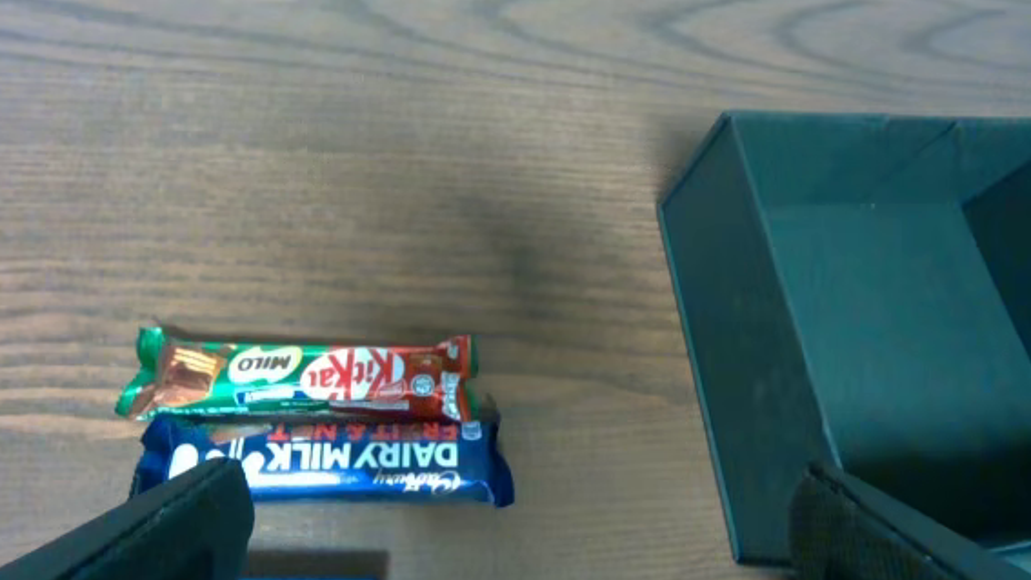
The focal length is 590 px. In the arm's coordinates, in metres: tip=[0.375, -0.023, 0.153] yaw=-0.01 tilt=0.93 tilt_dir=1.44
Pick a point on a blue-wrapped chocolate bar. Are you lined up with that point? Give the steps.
Blue-wrapped chocolate bar: at (411, 462)
Spot straight below the gripper: (447, 541)
Error right in the picture ~ -0.016 m
Error up in the picture ~ 0.028 m
Picture right, in the arm's axes = (cos(yaw), sin(yaw)) = (cos(-0.01), sin(-0.01)) = (1.000, -0.010)
Picture up, in the arm's axes = (-sin(yaw), cos(yaw)) = (0.010, 1.000)
Move = error right * picture right + error up * picture up = -0.016 * (1.000, -0.010) + 0.028 * (0.010, 1.000) = (-0.016, 0.028) m
Target = tip + move = (0.375, -0.023) + (-0.016, 0.028) = (0.359, 0.005) m
Length of the move = sqrt((-0.016)**2 + 0.028**2) = 0.032 m
Lined up (within 0.02 m)? 0.032 >= 0.02, so no
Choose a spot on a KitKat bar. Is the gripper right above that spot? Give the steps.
KitKat bar: at (206, 377)
Spot straight below the gripper: (447, 541)
Error right in the picture ~ -0.100 m
Error up in the picture ~ 0.056 m
Picture right, in the arm's axes = (cos(yaw), sin(yaw)) = (cos(-0.01), sin(-0.01)) = (1.000, -0.010)
Picture up, in the arm's axes = (-sin(yaw), cos(yaw)) = (0.010, 1.000)
Move = error right * picture right + error up * picture up = -0.100 * (1.000, -0.010) + 0.056 * (0.010, 1.000) = (-0.099, 0.057) m
Target = tip + move = (0.375, -0.023) + (-0.099, 0.057) = (0.276, 0.034) m
Length of the move = sqrt((-0.099)**2 + 0.057**2) = 0.114 m
Lined up (within 0.02 m)? 0.114 >= 0.02, so no
